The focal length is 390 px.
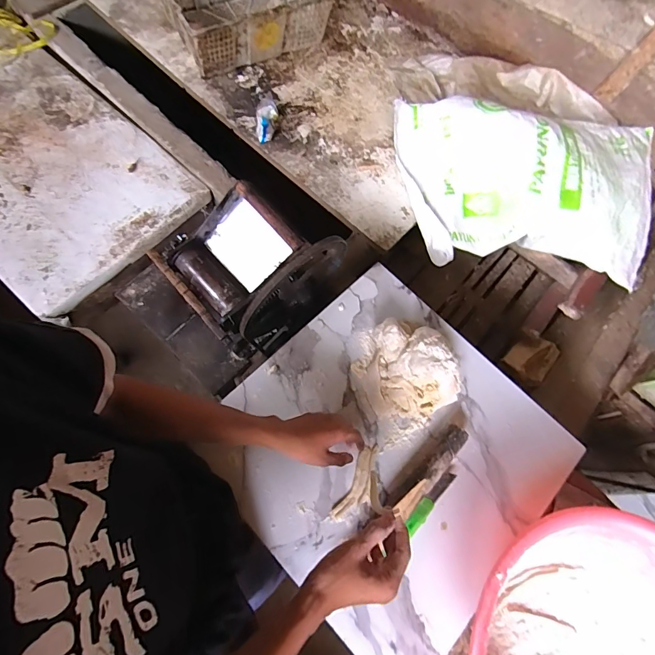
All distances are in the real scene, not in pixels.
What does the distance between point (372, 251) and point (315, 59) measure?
0.682 m

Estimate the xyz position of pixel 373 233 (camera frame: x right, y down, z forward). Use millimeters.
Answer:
(119, -253, 1045)

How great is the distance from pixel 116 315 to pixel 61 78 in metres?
0.752

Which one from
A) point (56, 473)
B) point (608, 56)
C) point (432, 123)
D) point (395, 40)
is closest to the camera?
point (56, 473)

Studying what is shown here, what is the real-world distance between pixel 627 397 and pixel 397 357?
65.3cm

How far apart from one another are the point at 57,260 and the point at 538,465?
3.638 feet

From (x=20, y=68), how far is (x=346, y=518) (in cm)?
142.9

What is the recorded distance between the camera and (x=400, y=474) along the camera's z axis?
66.0 cm

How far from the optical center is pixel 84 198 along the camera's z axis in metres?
0.963

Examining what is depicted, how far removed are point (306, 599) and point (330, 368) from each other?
0.346 metres

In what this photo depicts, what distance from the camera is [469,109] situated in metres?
0.975

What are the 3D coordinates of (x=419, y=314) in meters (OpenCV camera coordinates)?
(0.171, -0.027, 0.759)

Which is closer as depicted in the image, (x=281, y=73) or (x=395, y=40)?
(x=281, y=73)

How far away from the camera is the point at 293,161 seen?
1.075 meters

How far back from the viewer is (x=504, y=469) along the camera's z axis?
2.259 ft

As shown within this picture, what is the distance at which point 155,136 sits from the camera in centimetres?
104.7

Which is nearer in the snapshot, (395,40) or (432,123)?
(432,123)

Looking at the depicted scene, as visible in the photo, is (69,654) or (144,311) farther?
(144,311)

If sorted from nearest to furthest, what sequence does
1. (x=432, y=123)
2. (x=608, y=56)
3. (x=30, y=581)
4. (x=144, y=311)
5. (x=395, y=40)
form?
(x=30, y=581) → (x=144, y=311) → (x=432, y=123) → (x=608, y=56) → (x=395, y=40)

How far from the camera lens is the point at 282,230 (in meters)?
0.666

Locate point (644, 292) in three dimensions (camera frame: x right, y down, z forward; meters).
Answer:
(0.835, -0.097, 1.095)

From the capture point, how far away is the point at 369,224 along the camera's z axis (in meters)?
1.048

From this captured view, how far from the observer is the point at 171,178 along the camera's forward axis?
1.026 meters
